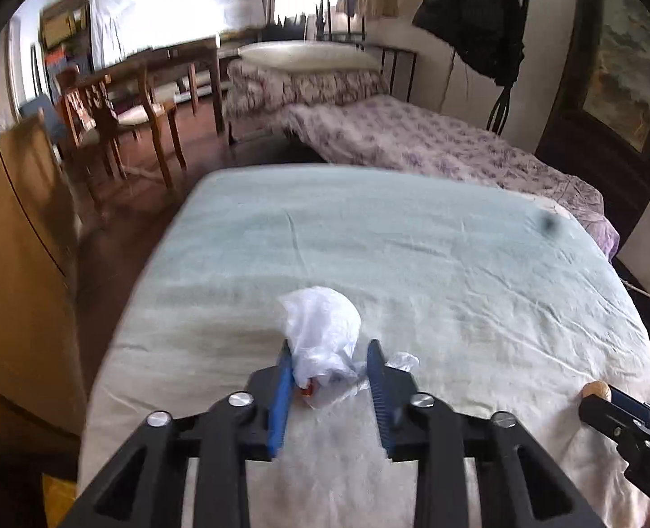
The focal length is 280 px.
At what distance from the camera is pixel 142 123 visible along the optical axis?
0.79 m

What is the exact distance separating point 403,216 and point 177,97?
3.19 m

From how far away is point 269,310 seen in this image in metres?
0.15

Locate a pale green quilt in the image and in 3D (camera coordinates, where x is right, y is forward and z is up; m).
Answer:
(421,261), at (0.065, 0.178, 0.002)

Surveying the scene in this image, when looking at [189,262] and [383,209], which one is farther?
[383,209]

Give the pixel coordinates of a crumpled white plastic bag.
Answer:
(322,328)

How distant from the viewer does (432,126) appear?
3.391ft

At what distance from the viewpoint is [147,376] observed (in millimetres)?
116

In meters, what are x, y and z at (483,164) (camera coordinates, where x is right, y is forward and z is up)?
(0.542, 0.799, 0.353)

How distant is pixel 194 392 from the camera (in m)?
0.11

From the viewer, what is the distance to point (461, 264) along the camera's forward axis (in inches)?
7.01

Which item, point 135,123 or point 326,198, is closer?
point 326,198

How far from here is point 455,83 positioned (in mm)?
1146

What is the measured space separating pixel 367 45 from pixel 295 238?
1840 millimetres

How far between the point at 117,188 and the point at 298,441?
5.415 ft

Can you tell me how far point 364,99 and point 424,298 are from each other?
139.8 cm

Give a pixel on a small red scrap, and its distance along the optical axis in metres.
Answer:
[307, 391], 0.110 metres

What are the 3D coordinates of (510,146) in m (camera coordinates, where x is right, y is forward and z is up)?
(0.743, 0.862, 0.489)

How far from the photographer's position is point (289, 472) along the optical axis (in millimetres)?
91

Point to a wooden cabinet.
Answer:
[22, 252]

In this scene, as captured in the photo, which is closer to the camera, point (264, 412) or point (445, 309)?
point (264, 412)
